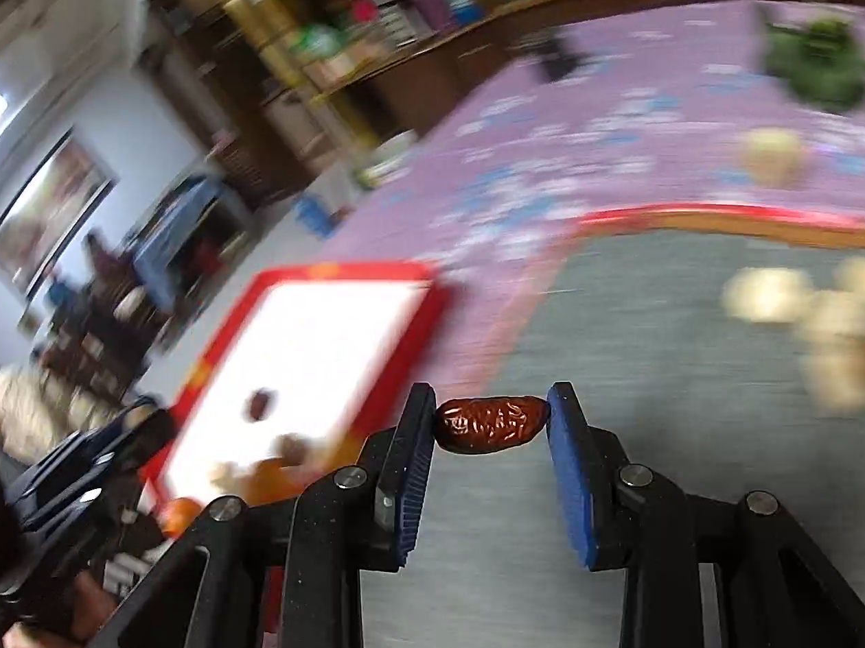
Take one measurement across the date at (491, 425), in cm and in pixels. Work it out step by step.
Real size ≈ 1.6 cm
Edges: (490, 397), (493, 452)
Size in pixels = √((493 − 490)² + (452 − 397)²) = 55 px
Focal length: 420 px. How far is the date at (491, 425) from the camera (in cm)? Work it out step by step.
Depth = focal length × real size / size in pixels = 420 × 1.6 / 55 = 12.2 cm
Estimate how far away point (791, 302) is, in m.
0.15
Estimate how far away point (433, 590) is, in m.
0.16
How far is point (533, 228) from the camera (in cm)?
31.3
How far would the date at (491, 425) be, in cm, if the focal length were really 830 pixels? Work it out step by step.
Depth = focal length × real size / size in pixels = 830 × 1.6 / 55 = 24.1 cm
